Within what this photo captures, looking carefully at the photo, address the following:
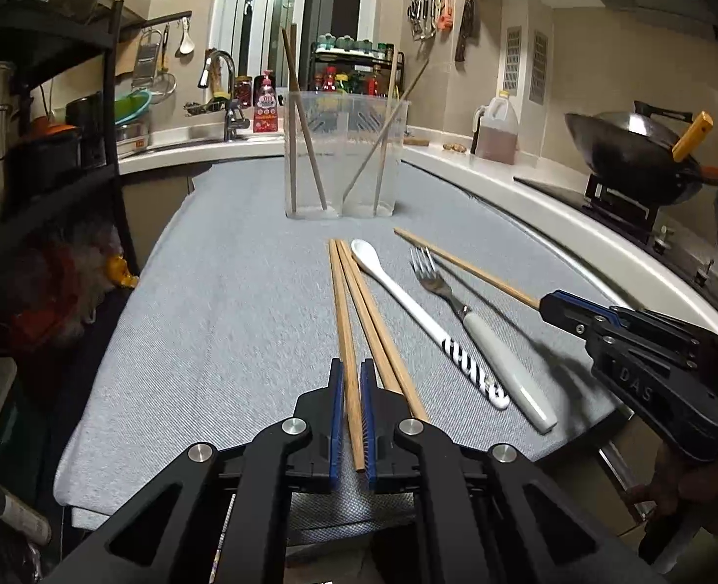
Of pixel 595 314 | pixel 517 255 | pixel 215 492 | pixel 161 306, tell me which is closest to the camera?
pixel 215 492

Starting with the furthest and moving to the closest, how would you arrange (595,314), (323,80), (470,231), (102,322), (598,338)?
(323,80)
(102,322)
(470,231)
(595,314)
(598,338)

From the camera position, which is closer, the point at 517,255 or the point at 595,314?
the point at 595,314

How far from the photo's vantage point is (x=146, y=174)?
2.088 feet

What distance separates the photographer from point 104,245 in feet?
2.118

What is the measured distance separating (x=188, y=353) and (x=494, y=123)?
3.247 ft

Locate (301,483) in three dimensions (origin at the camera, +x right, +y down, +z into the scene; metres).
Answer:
(-0.015, 0.050, 0.067)

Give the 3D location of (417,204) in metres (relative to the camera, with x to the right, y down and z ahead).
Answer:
(0.090, -0.134, 0.446)

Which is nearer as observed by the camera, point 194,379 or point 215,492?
point 215,492

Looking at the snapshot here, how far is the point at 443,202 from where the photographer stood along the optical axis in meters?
0.471

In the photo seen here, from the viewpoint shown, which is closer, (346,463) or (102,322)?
(346,463)

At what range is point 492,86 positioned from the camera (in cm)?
84.7

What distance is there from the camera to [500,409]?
14.5 cm

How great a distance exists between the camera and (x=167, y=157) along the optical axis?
0.630 metres

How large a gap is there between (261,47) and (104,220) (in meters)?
1.047

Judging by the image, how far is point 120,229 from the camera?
65.5 centimetres

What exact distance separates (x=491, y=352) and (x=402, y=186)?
426 mm

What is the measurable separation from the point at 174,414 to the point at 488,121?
102.6 centimetres

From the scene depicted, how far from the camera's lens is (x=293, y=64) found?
0.813 ft

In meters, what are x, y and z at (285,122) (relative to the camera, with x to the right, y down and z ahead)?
(-0.082, -0.191, 0.295)

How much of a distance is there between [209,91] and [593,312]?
1.315 m

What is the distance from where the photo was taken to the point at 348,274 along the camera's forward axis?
0.246m

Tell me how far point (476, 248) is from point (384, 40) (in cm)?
134.1
